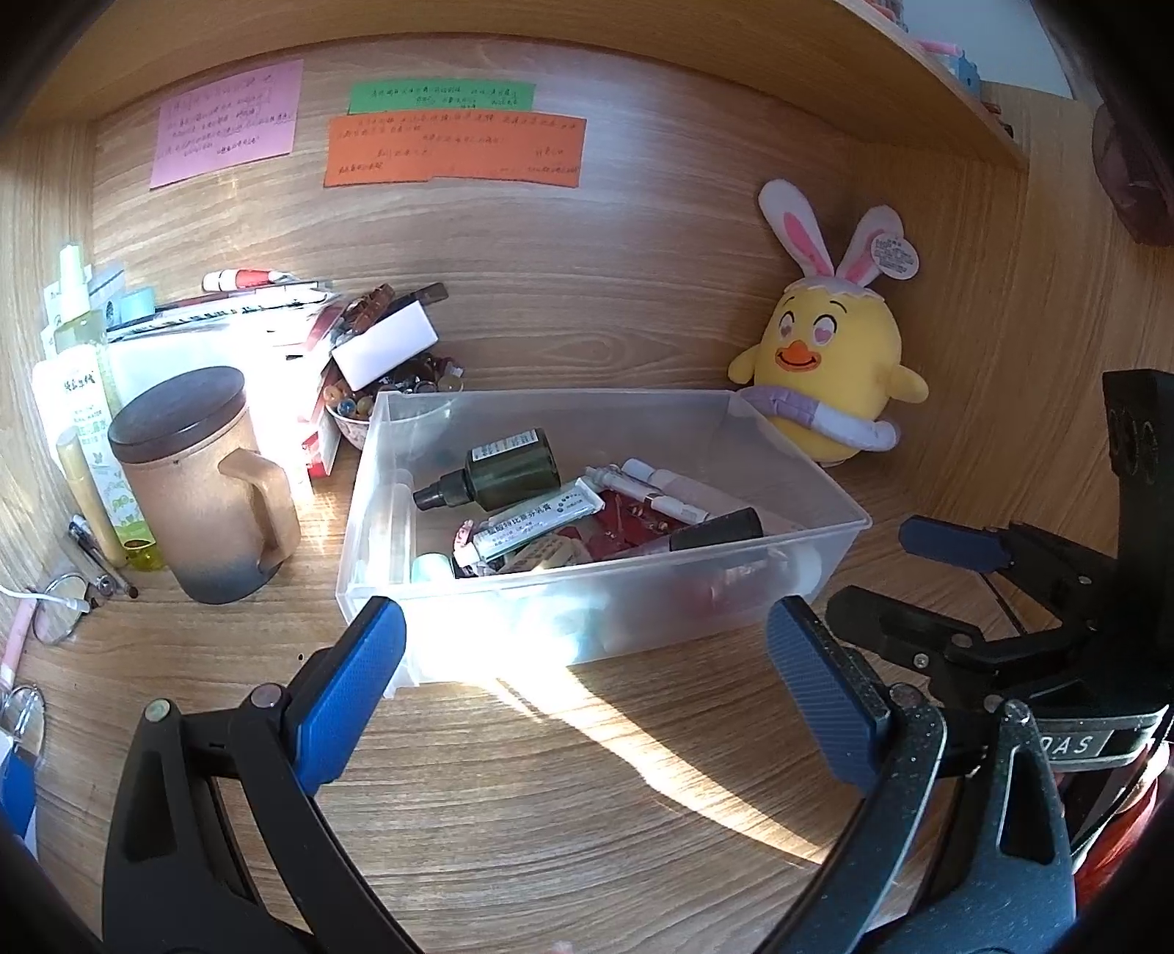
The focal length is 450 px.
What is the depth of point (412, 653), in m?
0.168
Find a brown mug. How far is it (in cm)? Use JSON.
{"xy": [213, 501], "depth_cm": 16.3}
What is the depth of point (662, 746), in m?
0.176
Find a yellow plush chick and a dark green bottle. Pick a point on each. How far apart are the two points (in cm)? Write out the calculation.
Yellow plush chick: at (825, 365), depth ≈ 33.7 cm
Dark green bottle: at (507, 472), depth ≈ 26.8 cm
Gap across the image ≈ 26.5 cm
Depth gap = 33.7 - 26.8 = 6.9 cm
Straight-line distance = √(gap across the image² + depth gap²) = √(26.5² + 6.9²) = 27.4 cm
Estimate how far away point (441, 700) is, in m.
0.183
